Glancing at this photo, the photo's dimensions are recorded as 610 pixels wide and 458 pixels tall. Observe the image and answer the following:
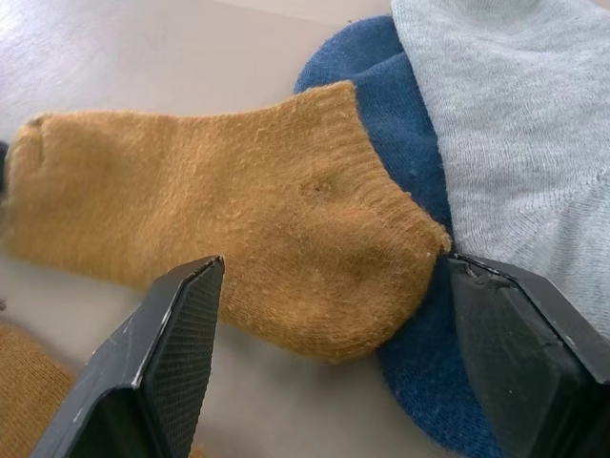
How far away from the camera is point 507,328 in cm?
7.0

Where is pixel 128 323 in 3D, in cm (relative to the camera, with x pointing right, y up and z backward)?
(-3.1, -1.7, -6.7)

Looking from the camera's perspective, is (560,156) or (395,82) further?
(395,82)

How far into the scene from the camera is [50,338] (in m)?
0.123

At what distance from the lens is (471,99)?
0.414ft

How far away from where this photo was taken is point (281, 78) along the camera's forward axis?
0.168 m

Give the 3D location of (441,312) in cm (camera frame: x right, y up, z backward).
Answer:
(3.6, -2.2, -9.7)

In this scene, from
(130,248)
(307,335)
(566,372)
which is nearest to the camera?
(566,372)

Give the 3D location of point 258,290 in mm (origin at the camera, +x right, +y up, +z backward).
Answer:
(-12, -18, -107)

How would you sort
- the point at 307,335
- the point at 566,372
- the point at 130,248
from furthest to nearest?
the point at 130,248
the point at 307,335
the point at 566,372

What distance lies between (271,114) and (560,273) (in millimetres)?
100

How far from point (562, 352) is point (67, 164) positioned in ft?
0.493

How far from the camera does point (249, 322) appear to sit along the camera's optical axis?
10.7 cm

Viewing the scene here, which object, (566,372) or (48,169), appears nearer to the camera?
(566,372)

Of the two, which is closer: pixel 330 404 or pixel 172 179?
pixel 330 404

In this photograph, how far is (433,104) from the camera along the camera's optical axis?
0.423ft

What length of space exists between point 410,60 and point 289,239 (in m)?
0.086

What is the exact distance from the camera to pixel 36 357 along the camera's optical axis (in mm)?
112

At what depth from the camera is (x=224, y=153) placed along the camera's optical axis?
132mm

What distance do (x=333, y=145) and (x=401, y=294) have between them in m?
0.053

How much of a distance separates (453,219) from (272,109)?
73mm

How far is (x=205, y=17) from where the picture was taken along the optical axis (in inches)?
8.16

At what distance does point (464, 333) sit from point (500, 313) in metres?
0.016
